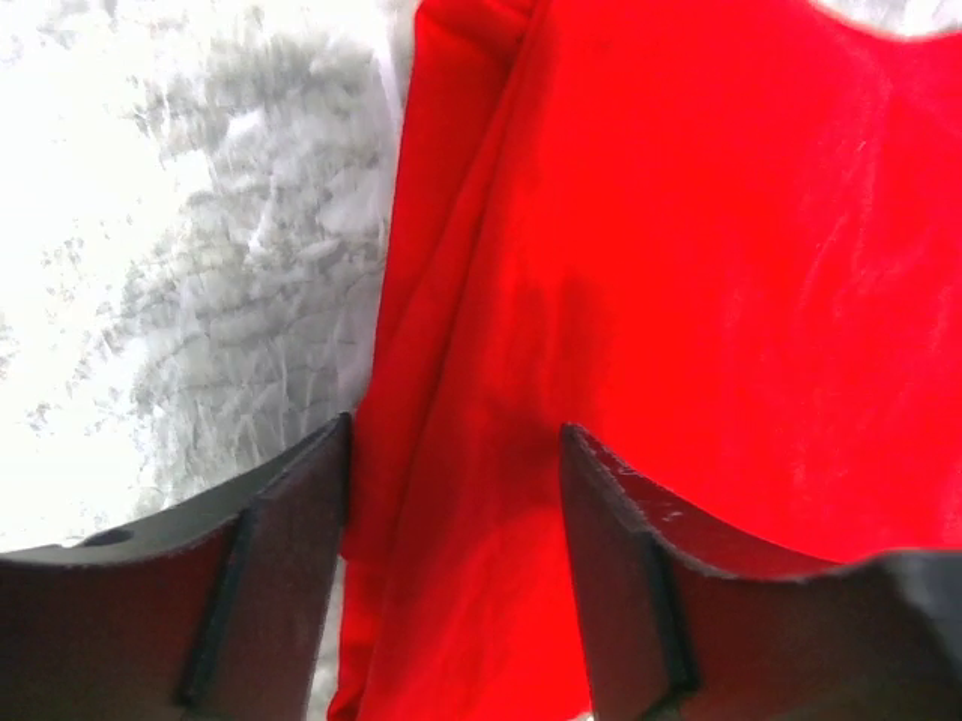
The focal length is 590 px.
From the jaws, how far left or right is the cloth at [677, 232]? 5.8 cm right
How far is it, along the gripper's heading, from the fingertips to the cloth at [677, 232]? approx. 4.7 cm
